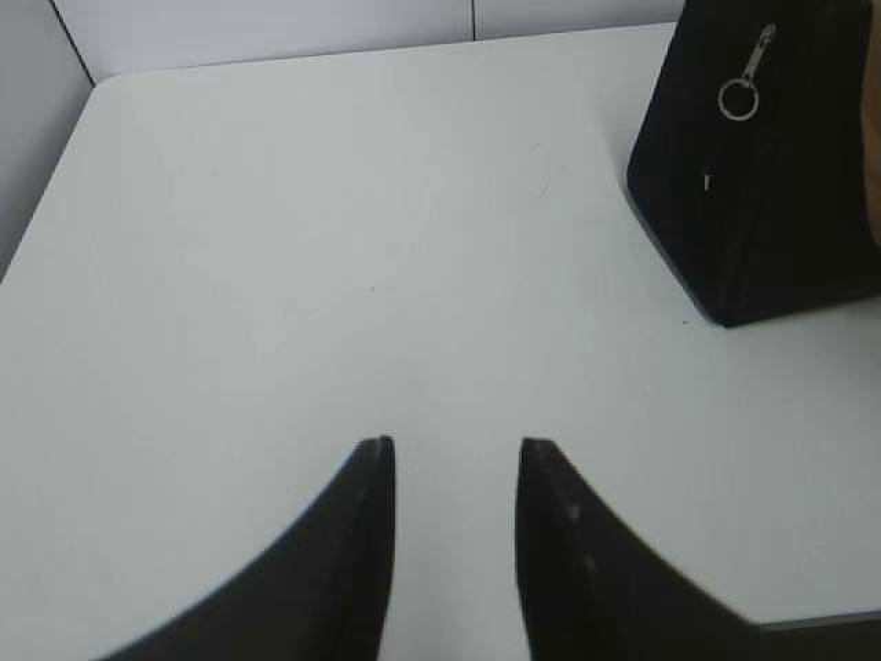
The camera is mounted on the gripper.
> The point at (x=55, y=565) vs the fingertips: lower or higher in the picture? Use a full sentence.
The point at (x=55, y=565) is lower in the picture.
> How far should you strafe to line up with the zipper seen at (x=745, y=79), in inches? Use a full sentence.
The left/right displacement of the zipper seen at (x=745, y=79) relative to the tool tip is 5.9 in to the right.
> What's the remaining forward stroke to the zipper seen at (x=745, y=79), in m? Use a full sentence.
Along the tool axis, the zipper seen at (x=745, y=79) sits beyond the tool tip by 0.266 m.
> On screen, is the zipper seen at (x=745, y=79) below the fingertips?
No.
